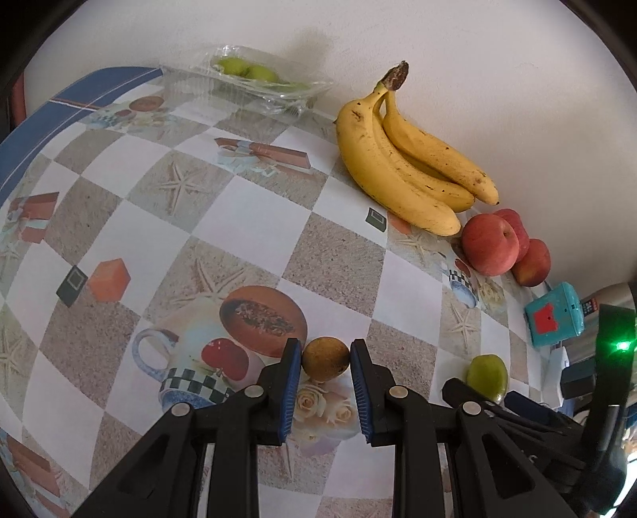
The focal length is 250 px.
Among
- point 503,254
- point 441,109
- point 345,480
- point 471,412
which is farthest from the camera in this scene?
point 441,109

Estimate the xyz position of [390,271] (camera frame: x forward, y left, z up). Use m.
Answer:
(0.191, -0.054, 0.008)

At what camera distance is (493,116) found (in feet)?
0.699

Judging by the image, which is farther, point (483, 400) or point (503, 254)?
point (503, 254)

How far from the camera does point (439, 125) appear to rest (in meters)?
0.253

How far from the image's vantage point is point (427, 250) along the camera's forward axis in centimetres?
22.5

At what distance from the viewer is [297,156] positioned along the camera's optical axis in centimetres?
21.6

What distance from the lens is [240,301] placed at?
13.9 centimetres

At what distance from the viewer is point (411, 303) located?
7.32 inches

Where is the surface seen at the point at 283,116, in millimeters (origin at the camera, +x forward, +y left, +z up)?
(246, 48, 199)

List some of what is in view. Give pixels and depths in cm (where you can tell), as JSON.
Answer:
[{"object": "clear plastic tray", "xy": [255, 87]}, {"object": "small brown round fruit", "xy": [325, 358], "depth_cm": 11.6}]

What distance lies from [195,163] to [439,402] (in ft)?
0.895

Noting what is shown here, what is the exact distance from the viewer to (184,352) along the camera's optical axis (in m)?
0.114

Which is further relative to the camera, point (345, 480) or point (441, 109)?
point (441, 109)

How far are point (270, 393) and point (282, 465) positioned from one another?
70 mm

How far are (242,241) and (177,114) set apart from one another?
7.42 inches

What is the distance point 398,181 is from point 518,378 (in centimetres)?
27.3

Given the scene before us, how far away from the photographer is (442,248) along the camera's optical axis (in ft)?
0.791
